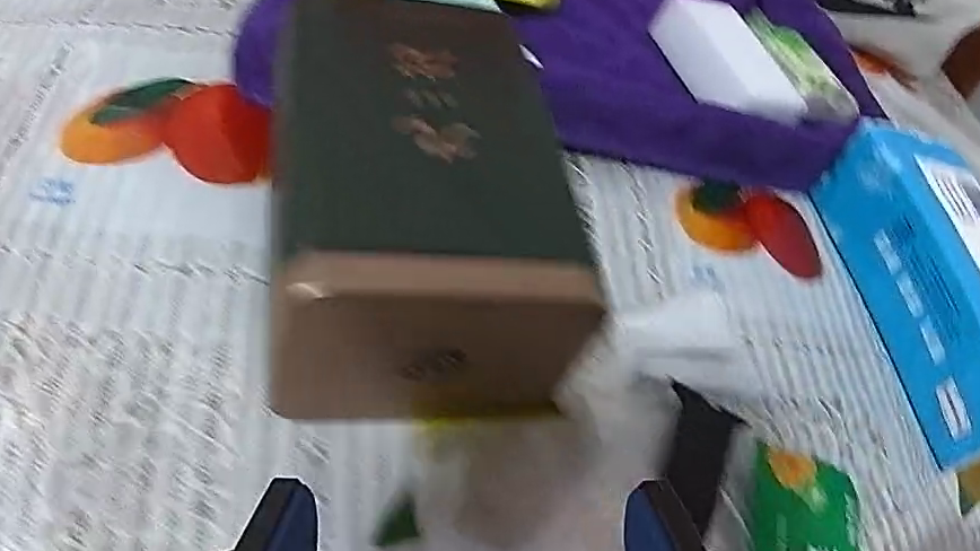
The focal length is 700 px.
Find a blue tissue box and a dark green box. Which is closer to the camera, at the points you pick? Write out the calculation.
Blue tissue box: pixel (946, 278), depth ≈ 24.3 cm
Dark green box: pixel (417, 164), depth ≈ 16.6 cm
Depths: 16.6 < 24.3
Closer to the camera: dark green box
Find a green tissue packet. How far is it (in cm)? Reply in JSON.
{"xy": [813, 550], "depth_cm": 19.6}
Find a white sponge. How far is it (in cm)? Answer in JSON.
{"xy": [723, 50], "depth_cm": 31.3}
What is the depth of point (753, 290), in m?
0.274
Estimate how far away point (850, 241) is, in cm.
29.7
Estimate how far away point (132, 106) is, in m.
0.231
